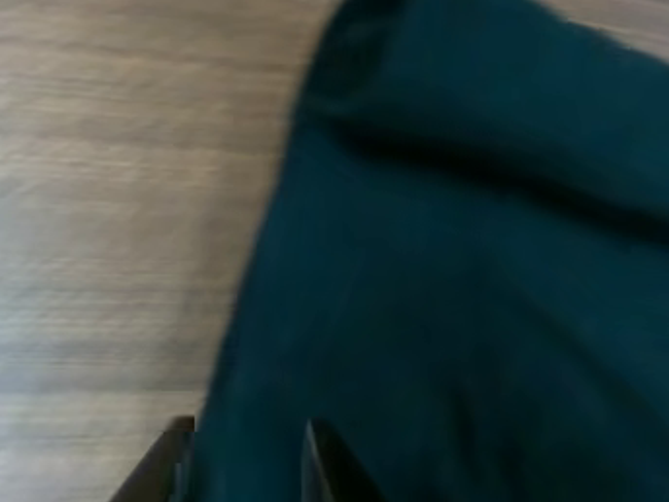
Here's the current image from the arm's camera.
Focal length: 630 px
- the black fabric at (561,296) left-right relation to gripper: right
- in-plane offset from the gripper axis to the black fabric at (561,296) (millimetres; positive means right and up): 95, -35
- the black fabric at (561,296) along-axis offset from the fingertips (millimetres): 96
